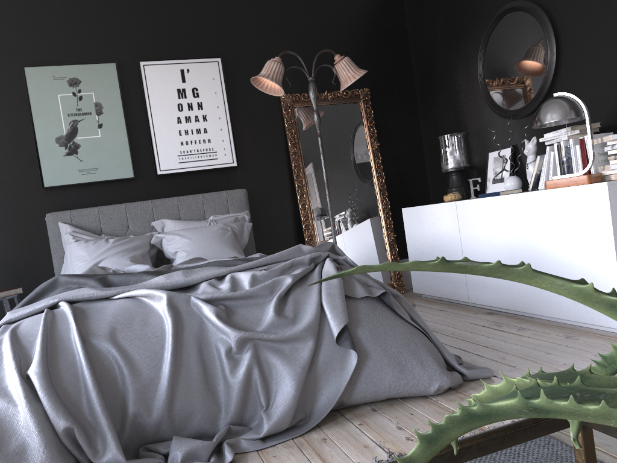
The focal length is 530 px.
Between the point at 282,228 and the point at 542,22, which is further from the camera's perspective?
the point at 282,228

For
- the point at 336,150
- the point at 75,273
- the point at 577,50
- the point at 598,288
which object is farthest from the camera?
the point at 336,150

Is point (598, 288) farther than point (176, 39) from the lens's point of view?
No

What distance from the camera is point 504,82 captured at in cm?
451

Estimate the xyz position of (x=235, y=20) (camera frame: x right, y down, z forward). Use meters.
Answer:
(-0.72, -2.19, 5.28)

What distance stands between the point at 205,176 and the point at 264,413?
3.26m

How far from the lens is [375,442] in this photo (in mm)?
2160

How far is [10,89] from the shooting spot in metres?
4.66

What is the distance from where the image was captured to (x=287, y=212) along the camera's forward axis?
5.44 m

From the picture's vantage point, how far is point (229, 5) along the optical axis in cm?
526

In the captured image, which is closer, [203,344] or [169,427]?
[169,427]

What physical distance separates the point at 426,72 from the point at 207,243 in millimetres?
3012

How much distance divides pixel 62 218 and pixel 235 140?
175 cm

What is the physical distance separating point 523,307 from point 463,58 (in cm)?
252

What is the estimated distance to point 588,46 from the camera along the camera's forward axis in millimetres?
3707

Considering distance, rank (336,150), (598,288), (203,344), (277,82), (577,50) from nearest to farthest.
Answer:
(203,344) → (598,288) → (577,50) → (277,82) → (336,150)

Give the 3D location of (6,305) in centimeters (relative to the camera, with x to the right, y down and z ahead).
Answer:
(-227, 47, 402)

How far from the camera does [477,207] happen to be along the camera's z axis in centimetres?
410

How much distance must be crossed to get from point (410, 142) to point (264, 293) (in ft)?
12.4

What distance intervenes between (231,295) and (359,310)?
0.64m

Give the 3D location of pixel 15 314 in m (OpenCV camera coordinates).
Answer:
(-1.40, 0.35, 2.56)

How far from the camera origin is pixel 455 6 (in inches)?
198

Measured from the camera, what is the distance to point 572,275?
3.30 metres
